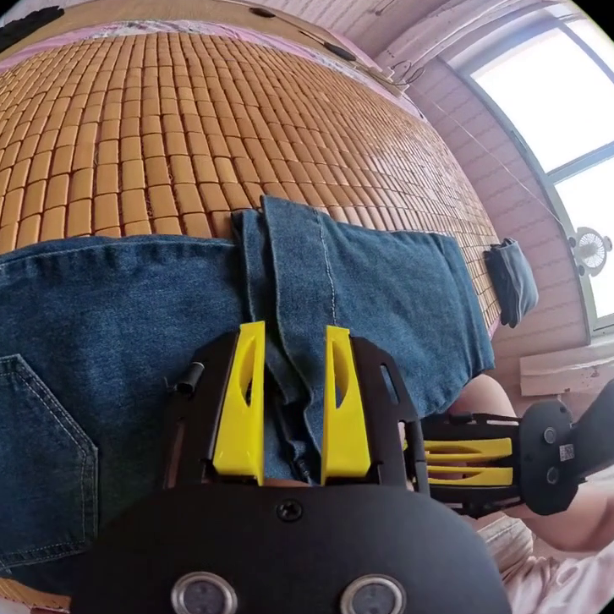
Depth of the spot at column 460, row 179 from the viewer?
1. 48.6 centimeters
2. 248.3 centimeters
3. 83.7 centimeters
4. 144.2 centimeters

3. 83.7 centimeters

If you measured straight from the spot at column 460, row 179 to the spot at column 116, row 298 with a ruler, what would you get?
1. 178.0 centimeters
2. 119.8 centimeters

2. 119.8 centimeters

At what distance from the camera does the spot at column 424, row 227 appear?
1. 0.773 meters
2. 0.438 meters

2. 0.438 meters

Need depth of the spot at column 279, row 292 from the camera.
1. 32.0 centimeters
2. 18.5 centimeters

2. 18.5 centimeters

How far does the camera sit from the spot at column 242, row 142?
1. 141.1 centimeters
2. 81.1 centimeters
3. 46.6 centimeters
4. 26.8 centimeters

4. 26.8 centimeters

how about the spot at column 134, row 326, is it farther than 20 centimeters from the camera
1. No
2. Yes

1. No

